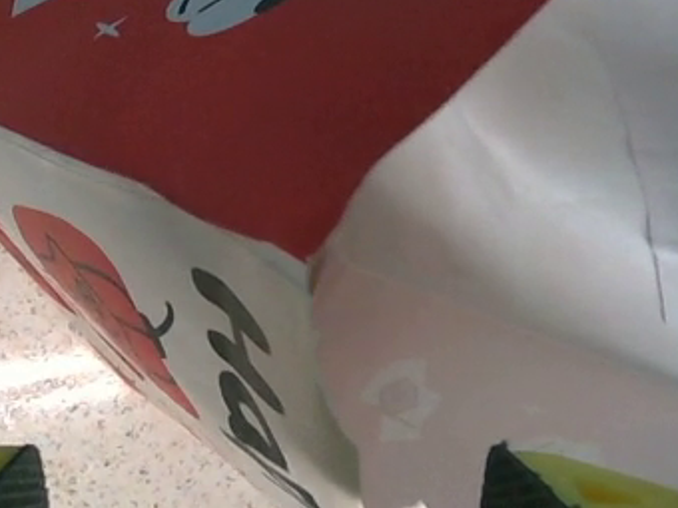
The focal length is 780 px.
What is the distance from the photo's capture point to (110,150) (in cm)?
10.3

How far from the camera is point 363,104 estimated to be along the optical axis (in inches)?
3.32

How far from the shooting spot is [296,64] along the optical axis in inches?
3.86

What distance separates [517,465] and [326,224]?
0.034 m

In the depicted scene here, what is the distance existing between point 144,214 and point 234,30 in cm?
3.6

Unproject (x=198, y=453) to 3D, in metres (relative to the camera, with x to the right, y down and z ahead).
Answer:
(-0.077, 0.108, 0.424)

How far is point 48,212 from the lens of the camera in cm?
12.6

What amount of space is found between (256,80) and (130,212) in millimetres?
24

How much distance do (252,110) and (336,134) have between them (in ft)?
0.055

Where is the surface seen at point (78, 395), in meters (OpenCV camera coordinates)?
(-0.123, 0.067, 0.361)

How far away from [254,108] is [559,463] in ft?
0.172

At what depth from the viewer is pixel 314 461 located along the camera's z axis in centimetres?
10.0

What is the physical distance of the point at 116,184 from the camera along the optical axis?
9.7 cm

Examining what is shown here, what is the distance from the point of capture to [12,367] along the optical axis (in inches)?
13.11

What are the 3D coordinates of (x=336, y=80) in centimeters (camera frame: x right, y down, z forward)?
(0.0, -2.1, 9.1)

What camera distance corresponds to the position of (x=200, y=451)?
426 millimetres

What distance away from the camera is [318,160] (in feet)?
0.264

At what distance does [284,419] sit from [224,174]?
31 millimetres
